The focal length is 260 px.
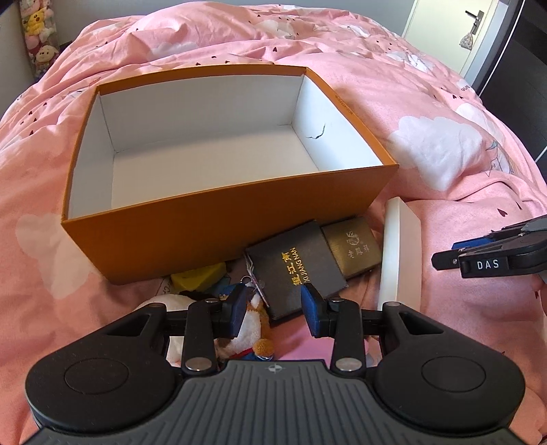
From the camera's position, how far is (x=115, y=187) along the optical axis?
0.287 meters

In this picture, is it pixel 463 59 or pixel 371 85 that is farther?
pixel 463 59

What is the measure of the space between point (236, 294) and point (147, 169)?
27.3cm

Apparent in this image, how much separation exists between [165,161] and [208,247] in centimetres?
17.5

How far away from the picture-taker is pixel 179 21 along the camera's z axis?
468 millimetres

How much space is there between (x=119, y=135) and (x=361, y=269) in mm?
363

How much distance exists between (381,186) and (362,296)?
0.401ft

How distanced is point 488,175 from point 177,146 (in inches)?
18.35

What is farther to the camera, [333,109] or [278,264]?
[333,109]

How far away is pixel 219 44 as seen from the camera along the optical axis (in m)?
0.501

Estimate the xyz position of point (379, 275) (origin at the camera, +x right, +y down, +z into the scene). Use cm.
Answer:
(11.8, 5.3, 26.8)

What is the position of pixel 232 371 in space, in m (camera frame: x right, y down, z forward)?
(-0.011, 0.037, 0.058)

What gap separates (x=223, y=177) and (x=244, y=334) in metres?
0.214

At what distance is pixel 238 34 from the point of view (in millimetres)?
530

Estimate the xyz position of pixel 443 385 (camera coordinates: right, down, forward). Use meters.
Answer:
(0.041, 0.039, 0.043)

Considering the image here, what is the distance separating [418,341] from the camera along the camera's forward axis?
62 mm

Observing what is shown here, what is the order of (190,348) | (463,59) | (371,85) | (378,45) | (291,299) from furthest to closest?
(463,59) → (378,45) → (371,85) → (291,299) → (190,348)

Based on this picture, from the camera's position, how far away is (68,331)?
6.08 inches

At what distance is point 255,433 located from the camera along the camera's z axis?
0.039 metres

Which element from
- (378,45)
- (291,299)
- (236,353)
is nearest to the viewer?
(236,353)

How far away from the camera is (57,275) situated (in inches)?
7.11

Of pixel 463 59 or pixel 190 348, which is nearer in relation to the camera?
pixel 190 348

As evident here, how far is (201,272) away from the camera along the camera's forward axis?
0.252 metres
